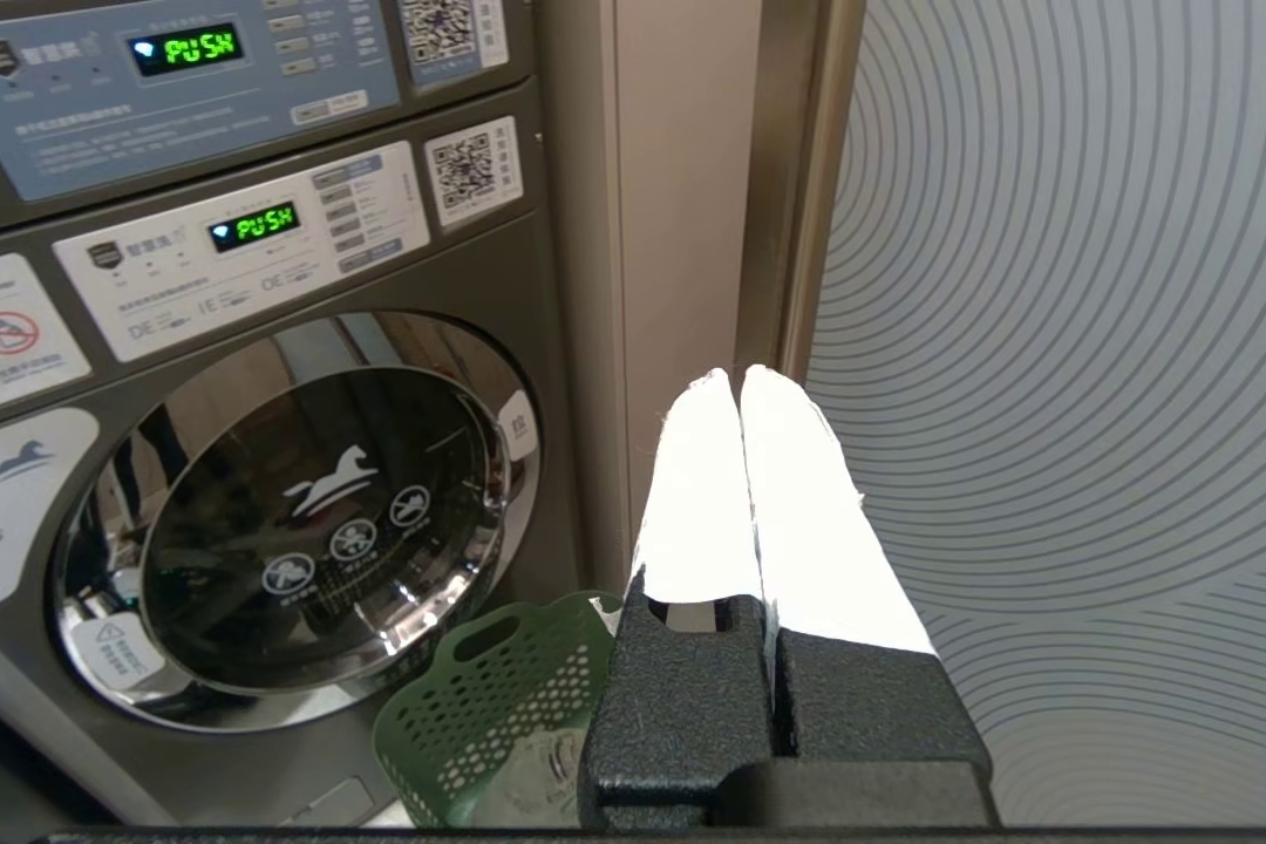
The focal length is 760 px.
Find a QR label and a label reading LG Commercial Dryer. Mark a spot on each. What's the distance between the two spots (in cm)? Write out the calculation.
QR label: at (476, 154), depth ~ 73.3 cm
Label reading LG Commercial Dryer: at (184, 271), depth ~ 59.2 cm
Gap in the image plane ~ 23.8 cm
Depth gap = 73.3 - 59.2 = 14.1 cm
Distance = sqrt(gap in the image plane**2 + depth gap**2) = sqrt(23.8**2 + 14.1**2) = 27.7 cm
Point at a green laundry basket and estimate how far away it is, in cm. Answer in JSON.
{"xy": [508, 687], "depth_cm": 110.0}
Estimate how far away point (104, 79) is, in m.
0.50
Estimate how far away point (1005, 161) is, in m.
0.45
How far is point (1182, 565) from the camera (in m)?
0.49
